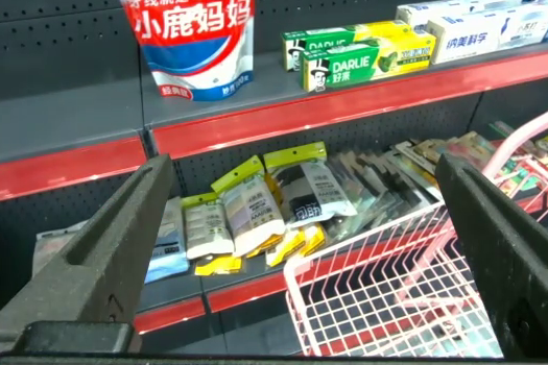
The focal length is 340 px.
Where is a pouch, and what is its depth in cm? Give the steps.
Location: (194, 42)
Edge pixels: (140, 45), (253, 45)
Apparent size = 253 - 140 = 113 px
True size ≈ 13.6 cm
Distance = focal length * true size / apparent size = 340 * 13.6 / 113 = 40.9 cm
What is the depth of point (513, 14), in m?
0.516
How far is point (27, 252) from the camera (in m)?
0.789
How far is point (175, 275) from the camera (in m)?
0.737
